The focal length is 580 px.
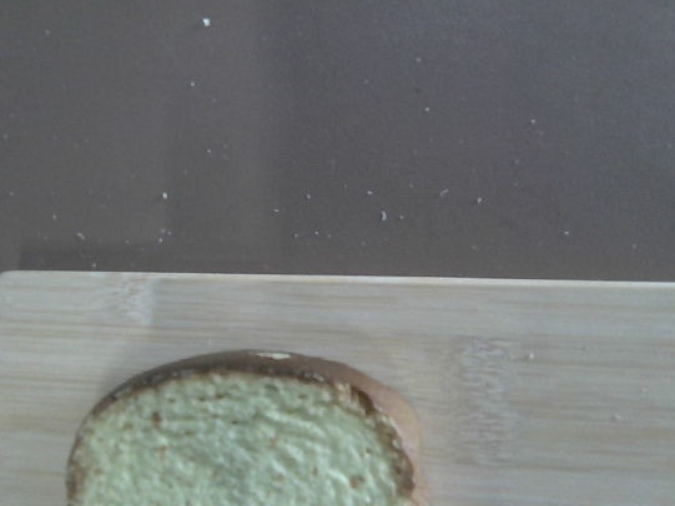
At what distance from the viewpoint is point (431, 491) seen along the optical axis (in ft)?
0.574

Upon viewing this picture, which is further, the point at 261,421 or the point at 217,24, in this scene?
the point at 217,24

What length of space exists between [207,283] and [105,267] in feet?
0.155

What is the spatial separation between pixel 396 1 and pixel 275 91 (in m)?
0.050

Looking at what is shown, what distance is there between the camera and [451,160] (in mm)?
191

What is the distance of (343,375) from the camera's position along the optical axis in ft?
0.545

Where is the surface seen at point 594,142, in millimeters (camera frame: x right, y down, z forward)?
(82, -35, 185)

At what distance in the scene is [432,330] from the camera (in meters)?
0.176

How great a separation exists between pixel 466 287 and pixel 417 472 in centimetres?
5.6

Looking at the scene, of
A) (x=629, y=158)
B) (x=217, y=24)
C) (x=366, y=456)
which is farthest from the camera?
(x=217, y=24)

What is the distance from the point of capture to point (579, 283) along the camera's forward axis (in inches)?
6.74

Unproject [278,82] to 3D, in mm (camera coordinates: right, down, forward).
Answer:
(-20, -59, 200)

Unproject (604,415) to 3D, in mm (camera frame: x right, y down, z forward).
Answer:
(79, 48, 168)

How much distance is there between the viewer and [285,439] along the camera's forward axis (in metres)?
0.161

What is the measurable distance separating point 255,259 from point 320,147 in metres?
0.045

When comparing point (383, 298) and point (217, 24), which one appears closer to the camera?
point (383, 298)

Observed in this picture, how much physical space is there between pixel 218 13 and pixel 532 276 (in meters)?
0.140

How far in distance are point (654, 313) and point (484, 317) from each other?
48 millimetres

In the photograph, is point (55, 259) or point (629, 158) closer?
point (629, 158)

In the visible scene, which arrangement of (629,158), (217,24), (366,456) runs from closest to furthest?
(366,456) → (629,158) → (217,24)

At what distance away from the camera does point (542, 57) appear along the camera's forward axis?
0.616 feet

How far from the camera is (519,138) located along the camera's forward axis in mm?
188

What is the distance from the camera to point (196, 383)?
164 mm
